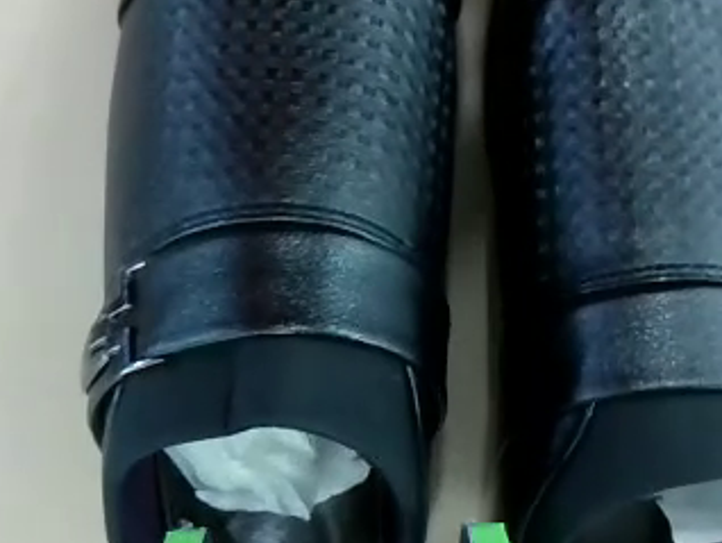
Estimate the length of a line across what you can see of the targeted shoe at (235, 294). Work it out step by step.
Real span ≈ 7.2 cm
Endpoints: (105, 290), (446, 302)
Apparent span = √((446 − 105)² + (302 − 290)²) = 341 px
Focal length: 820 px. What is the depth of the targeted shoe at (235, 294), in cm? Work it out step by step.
Depth = focal length × real span / apparent span = 820 × 7.2 / 341 = 17.3 cm
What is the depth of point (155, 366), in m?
0.155
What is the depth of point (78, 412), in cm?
25.1
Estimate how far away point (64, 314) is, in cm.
24.2
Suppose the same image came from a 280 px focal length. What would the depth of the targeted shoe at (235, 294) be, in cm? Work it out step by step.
Depth = focal length × real span / apparent span = 280 × 7.2 / 341 = 5.9 cm
